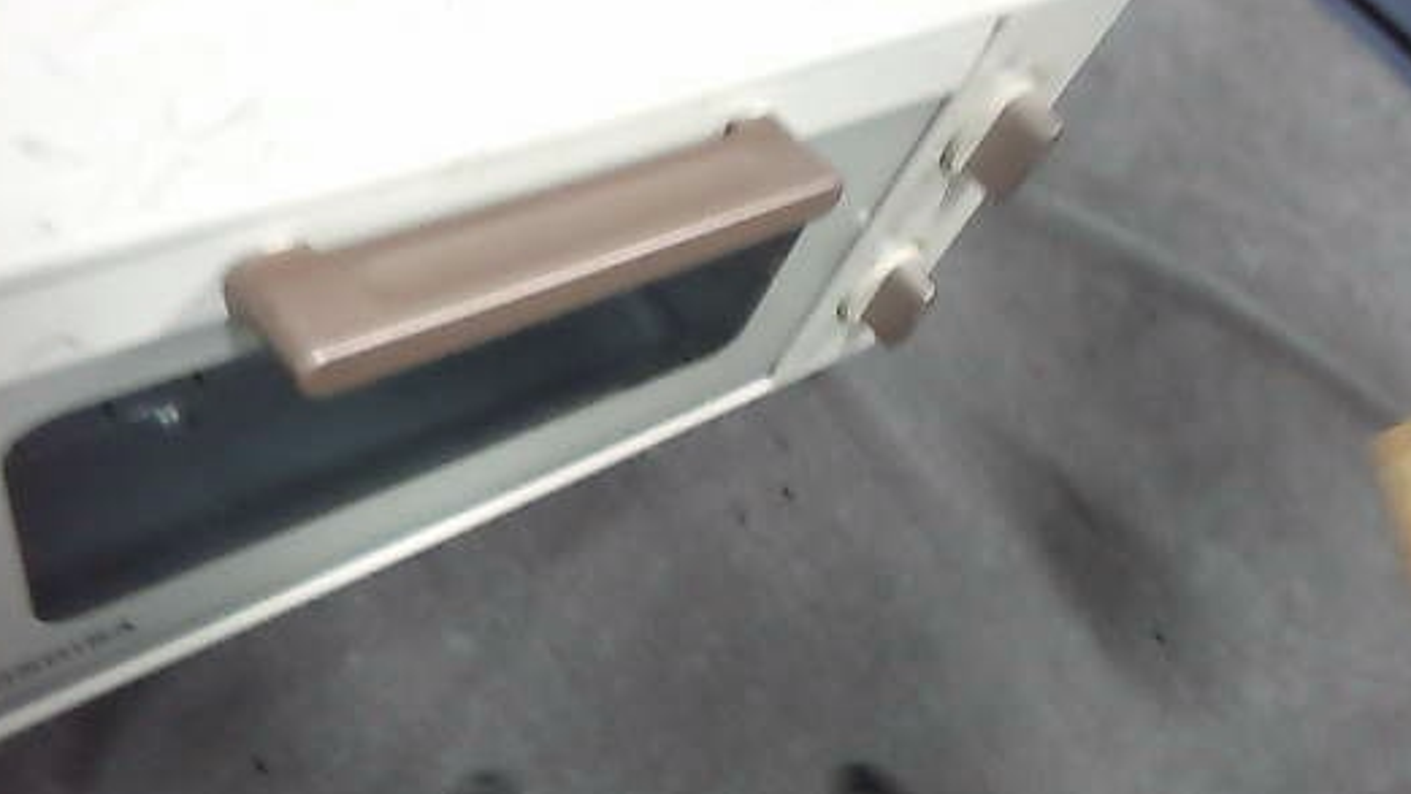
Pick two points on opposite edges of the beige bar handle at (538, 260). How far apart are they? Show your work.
True size ≈ 2.5 cm
Edges: (521, 197), (554, 315)
Size in pixels = √((554 − 521)² + (315 − 197)²) = 123 px
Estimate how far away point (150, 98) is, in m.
0.209
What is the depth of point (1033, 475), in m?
0.528
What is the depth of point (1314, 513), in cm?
57.3
